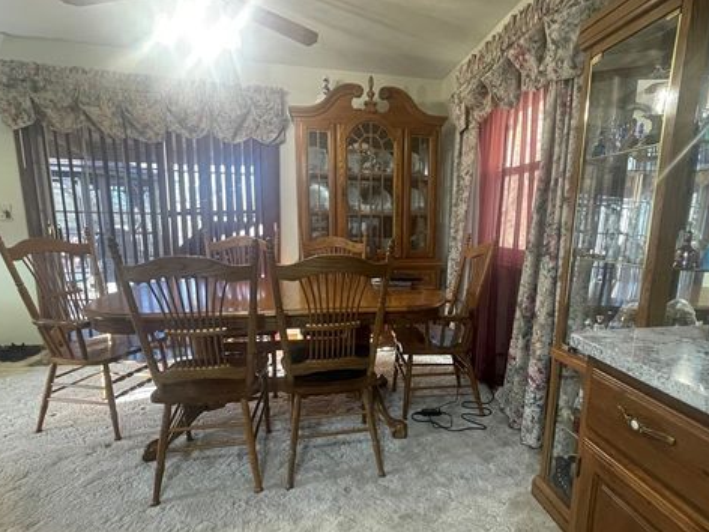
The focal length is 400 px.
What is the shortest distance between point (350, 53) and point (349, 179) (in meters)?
0.95

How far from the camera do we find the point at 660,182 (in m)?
1.16

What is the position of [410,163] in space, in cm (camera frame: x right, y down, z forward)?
(50, -86, 341)

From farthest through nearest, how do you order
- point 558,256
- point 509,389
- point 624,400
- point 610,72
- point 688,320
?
point 509,389
point 558,256
point 610,72
point 688,320
point 624,400

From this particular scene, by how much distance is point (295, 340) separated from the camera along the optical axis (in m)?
2.14

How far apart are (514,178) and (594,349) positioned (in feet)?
6.15

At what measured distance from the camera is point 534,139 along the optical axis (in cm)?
224

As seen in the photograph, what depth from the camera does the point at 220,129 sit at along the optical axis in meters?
3.53

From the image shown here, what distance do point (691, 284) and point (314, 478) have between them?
1.69m

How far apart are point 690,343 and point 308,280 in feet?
4.24

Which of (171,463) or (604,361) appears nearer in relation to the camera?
(604,361)

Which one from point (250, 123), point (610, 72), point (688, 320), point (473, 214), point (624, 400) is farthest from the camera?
point (250, 123)

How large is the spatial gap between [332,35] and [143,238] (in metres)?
2.25

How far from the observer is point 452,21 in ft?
8.55

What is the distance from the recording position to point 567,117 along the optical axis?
1.78 m

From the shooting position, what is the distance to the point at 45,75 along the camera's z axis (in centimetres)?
329

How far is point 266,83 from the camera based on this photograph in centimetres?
361

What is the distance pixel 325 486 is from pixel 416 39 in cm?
290

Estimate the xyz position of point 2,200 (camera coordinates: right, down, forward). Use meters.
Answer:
(-2.74, -0.49, 3.48)

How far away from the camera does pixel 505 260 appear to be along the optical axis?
8.33 feet

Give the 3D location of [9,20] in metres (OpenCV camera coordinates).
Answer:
(-2.30, -1.65, 3.07)

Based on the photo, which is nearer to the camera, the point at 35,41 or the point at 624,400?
the point at 624,400
